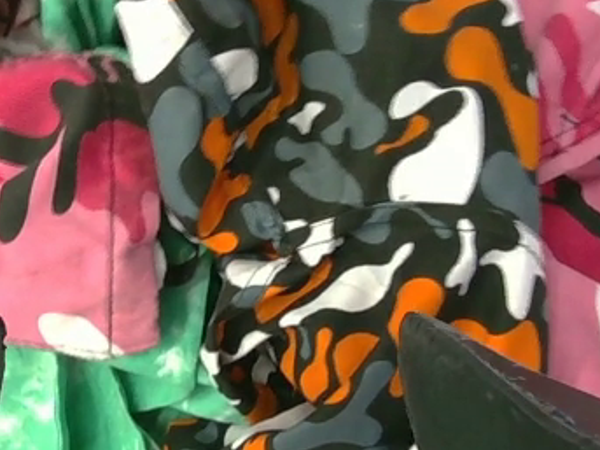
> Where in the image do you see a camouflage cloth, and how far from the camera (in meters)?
(343, 167), 0.278 meters
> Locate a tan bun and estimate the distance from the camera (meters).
There isn't a tan bun in this view.
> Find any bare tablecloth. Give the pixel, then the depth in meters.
The camera can't see the bare tablecloth from here.
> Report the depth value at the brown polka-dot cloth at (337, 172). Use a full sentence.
I don't see the brown polka-dot cloth anywhere in the frame.
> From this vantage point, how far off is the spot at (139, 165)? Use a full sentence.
From the viewpoint of this photo, the spot at (139, 165) is 0.307 meters away.
